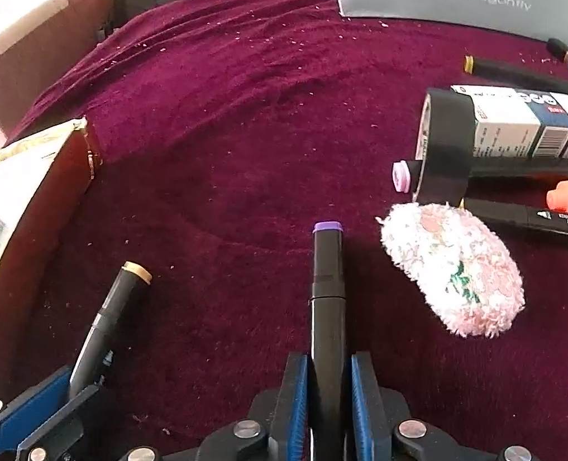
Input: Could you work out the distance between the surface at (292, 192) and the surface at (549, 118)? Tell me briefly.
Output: I'd say 143 mm.
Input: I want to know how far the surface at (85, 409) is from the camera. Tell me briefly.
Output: Its depth is about 106 mm.
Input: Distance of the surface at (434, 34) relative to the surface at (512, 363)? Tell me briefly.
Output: 296 mm
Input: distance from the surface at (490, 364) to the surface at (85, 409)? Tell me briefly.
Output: Just about 161 mm.
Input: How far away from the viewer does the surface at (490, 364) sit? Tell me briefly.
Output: Roughly 106 mm.
